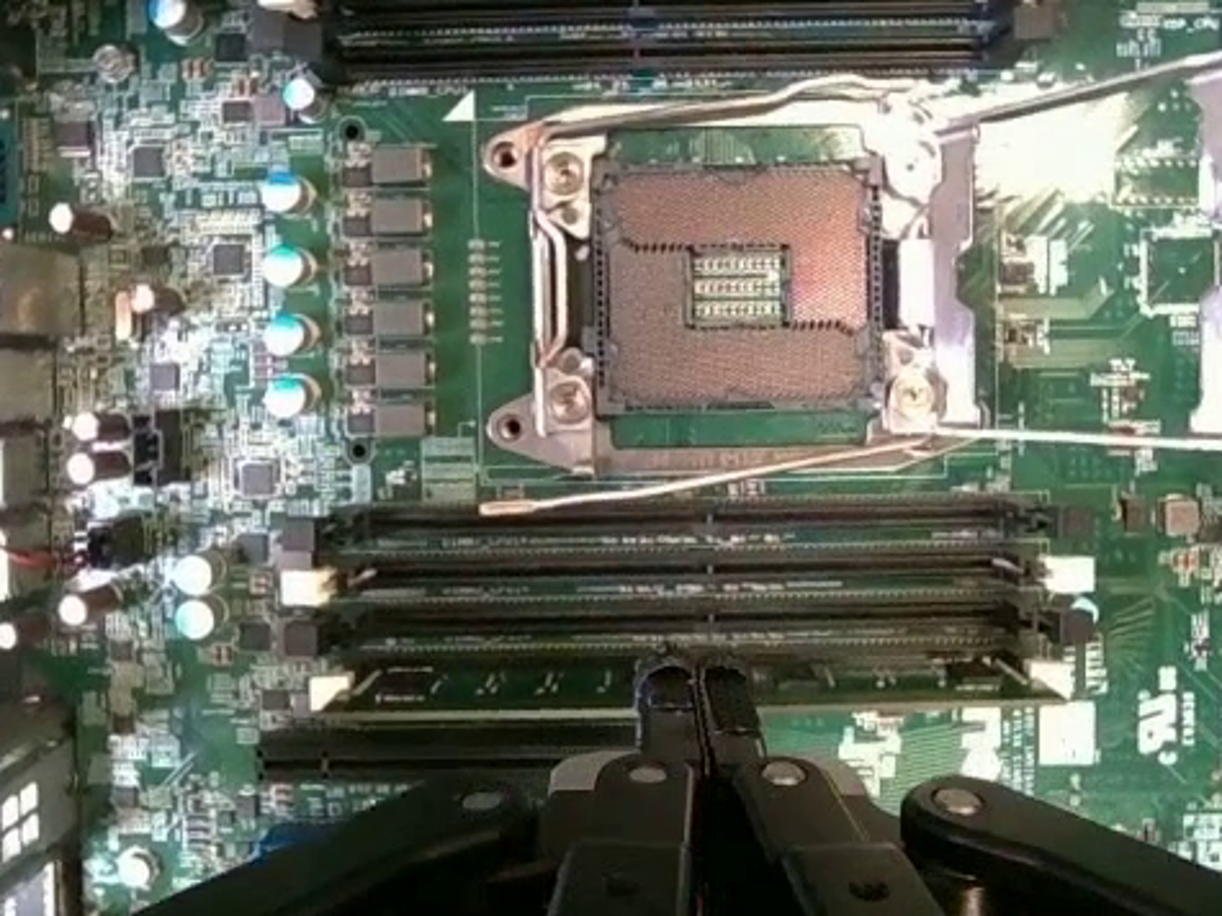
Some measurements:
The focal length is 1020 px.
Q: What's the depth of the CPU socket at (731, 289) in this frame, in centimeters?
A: 20.8 centimeters
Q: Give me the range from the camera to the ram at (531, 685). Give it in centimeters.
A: 20.6 centimeters
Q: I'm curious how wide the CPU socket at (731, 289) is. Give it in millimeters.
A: 58 millimeters
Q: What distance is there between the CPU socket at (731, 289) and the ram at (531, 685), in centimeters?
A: 9.1 centimeters
